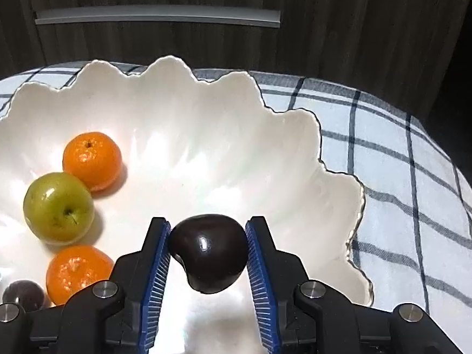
- Where along the depth axis is the white scalloped bowl, counting from the camera in m? No need to be exact.
- The camera depth at the white scalloped bowl is 0.26 m.
- Guess how far the dark plum is from the lens. I need it in m. No need to be exact.
- The dark plum has a depth from the camera of 0.11 m.
- Now find how far the white scalloped bowl @ column 180, row 99 is from the dark plum @ column 209, row 253. I need it in m. No need to be exact.
- The 3D distance between the dark plum and the white scalloped bowl comes to 0.17 m.
